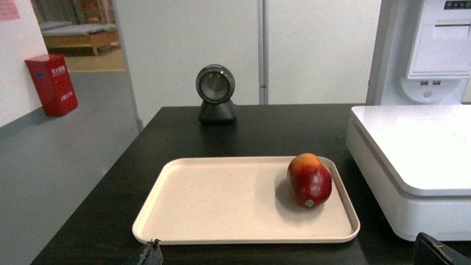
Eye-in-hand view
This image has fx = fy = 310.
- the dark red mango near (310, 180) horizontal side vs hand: Right
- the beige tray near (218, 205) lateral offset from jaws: Left by 0.064 m
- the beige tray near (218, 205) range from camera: 0.473 m
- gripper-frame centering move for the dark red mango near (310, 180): Right by 0.066 m; down by 0.159 m
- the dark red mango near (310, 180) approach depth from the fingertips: 0.289 m
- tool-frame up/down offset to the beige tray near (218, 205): Down by 0.213 m
